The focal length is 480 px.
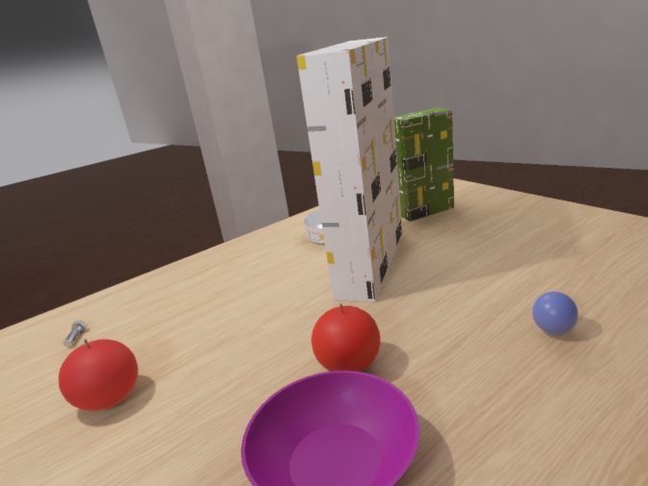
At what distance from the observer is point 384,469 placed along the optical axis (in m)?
0.367

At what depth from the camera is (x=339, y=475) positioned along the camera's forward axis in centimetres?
37.2

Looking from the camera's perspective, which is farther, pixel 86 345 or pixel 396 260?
pixel 396 260

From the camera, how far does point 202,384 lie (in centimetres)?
50.3

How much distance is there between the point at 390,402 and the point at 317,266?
1.063ft

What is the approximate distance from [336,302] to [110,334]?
0.933ft

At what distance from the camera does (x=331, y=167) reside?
0.534m

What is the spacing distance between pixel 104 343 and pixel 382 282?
329 millimetres

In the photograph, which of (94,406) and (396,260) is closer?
(94,406)

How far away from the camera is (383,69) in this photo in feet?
2.027

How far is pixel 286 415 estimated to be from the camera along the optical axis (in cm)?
41.8

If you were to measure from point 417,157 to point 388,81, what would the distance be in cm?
16.1

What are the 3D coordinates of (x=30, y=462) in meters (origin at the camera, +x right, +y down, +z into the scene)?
(-0.258, 0.194, 0.441)

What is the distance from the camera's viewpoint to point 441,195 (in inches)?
32.10

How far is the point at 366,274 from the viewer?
1.906ft

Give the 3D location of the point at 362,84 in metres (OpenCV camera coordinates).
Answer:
(0.042, -0.173, 0.522)

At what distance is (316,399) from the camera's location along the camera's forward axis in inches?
16.90

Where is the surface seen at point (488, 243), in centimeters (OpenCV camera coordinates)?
(24.4, 0.1, 69.6)

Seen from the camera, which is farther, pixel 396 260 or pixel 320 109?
pixel 396 260

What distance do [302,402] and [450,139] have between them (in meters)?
0.528

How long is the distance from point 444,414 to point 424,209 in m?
0.451
